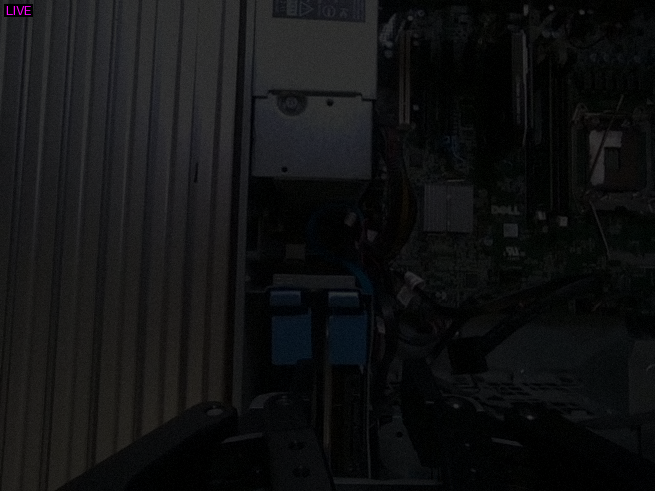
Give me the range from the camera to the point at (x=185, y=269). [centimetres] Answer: ~36.7 centimetres.
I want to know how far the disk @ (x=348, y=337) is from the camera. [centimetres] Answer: ~21.5 centimetres.
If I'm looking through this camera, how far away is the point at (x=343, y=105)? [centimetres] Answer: ~21.2 centimetres.
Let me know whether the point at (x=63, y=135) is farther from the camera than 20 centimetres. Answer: Yes.
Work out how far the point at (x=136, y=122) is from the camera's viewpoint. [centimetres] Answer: ~37.3 centimetres.
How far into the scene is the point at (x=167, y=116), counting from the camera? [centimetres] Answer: ~37.5 centimetres.
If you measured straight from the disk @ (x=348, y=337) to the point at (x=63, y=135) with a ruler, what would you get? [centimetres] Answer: ~33.3 centimetres.
